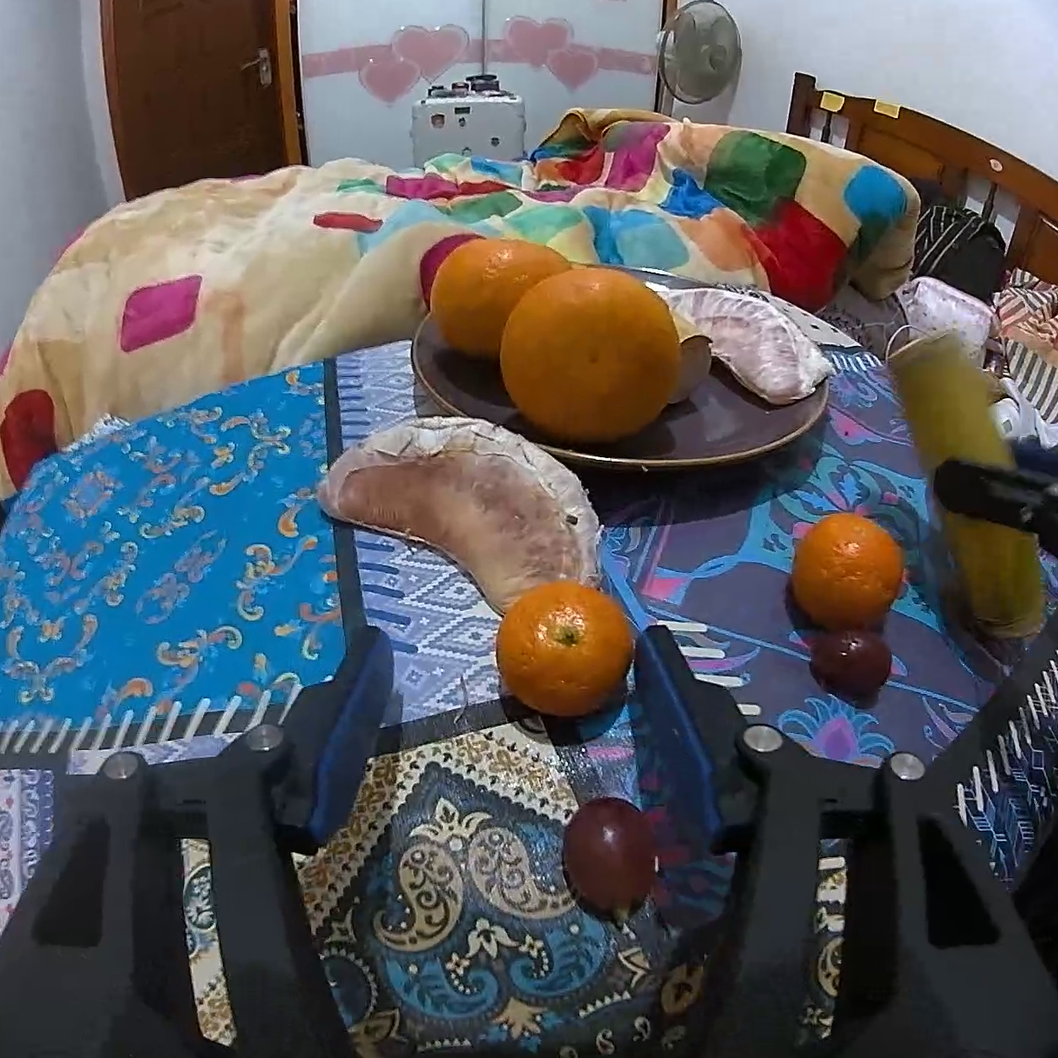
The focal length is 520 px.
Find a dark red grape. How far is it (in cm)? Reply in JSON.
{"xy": [609, 860], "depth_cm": 8.7}
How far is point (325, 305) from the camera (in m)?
0.403
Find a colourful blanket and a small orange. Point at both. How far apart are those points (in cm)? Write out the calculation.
Colourful blanket: pixel (312, 247), depth: about 43.9 cm
Small orange: pixel (564, 647), depth: about 11.3 cm
Difference in the image plane: about 35.6 cm
Depth difference = 43.9 - 11.3 = 32.6 cm
Distance = sqrt(difference in the image plane^2 + depth difference^2) = sqrt(35.6^2 + 32.6^2) = 48.3 cm
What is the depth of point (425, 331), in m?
0.236
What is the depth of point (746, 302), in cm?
22.6
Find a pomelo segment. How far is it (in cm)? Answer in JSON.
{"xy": [467, 501], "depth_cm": 15.7}
